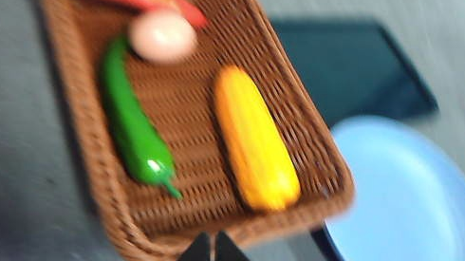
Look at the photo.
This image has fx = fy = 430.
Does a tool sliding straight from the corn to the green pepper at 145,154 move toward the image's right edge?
no
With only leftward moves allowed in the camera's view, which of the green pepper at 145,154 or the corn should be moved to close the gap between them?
the corn
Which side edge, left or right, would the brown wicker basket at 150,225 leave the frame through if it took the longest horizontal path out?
right
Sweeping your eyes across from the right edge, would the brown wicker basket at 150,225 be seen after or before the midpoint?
after
